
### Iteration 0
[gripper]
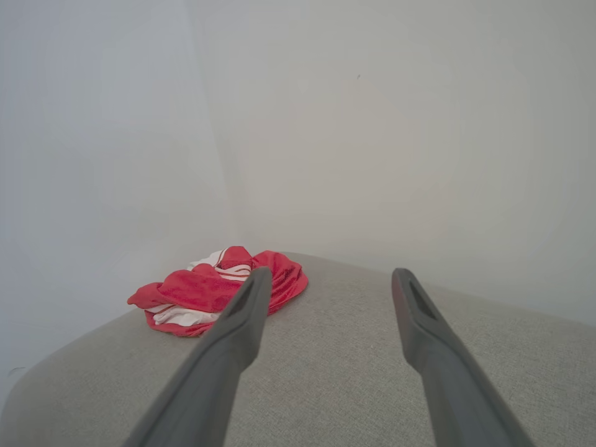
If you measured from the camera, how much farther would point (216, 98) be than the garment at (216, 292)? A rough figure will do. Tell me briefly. That's about 547 millimetres.
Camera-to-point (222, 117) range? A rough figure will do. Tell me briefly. 990 millimetres or so.
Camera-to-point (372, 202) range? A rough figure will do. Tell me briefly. It's roughly 672 millimetres from the lens.
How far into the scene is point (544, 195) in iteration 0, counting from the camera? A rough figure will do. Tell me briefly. About 445 millimetres.
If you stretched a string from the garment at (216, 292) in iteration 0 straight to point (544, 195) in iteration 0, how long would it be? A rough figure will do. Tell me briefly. Around 514 millimetres.

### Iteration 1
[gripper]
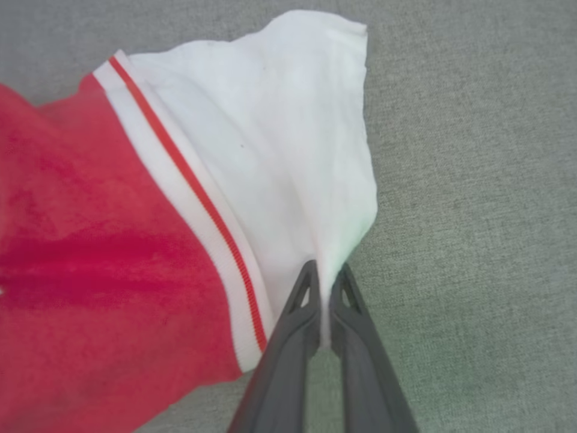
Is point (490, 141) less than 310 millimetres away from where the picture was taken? yes
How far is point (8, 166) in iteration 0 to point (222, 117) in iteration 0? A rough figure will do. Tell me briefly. Somewhere around 534 millimetres.

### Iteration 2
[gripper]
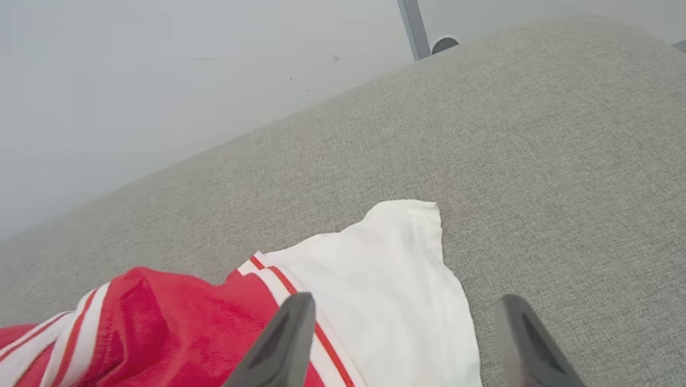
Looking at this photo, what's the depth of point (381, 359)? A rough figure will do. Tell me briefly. Around 215 millimetres.
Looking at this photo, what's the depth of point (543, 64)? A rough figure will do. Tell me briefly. Point (543, 64) sits about 374 millimetres away.

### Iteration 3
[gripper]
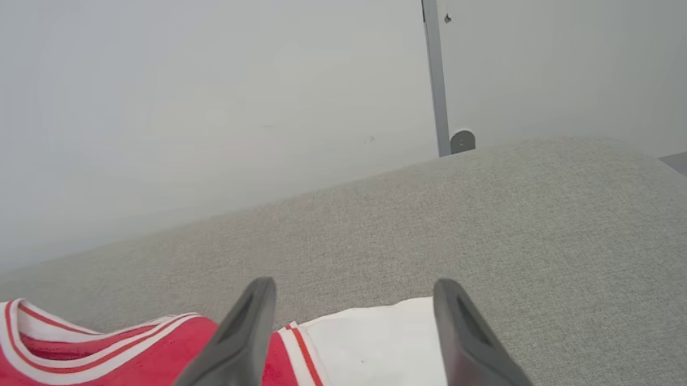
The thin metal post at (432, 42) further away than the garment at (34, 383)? yes
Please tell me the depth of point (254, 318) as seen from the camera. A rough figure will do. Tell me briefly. Roughly 92 millimetres from the viewpoint.

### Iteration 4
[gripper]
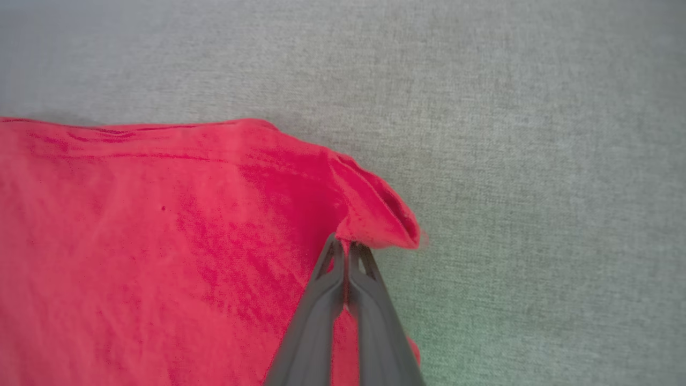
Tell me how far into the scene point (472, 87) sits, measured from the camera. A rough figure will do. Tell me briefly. Its depth is about 136 millimetres.
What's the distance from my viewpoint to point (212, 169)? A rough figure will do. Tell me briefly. Somewhere near 137 millimetres.
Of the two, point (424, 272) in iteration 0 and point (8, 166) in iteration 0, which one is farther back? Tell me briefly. My answer is point (8, 166) in iteration 0.
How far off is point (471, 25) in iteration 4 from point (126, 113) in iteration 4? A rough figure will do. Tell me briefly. 208 millimetres
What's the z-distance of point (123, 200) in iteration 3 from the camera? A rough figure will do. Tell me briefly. Around 638 millimetres.
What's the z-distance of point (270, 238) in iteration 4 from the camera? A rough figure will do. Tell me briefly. The depth is 126 millimetres.
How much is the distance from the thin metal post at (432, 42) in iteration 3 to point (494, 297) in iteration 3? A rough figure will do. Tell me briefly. That's roughly 431 millimetres.
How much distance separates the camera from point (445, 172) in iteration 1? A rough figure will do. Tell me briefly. I'd say 128 millimetres.
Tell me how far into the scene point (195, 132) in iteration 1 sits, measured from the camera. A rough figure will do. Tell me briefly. Roughly 118 millimetres.
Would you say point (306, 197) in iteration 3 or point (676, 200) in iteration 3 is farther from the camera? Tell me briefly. Point (306, 197) in iteration 3 sits farther back.
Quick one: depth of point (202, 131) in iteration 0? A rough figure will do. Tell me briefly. Close to 1042 millimetres.
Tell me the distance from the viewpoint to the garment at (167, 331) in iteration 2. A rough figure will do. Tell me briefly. It's 235 millimetres away.
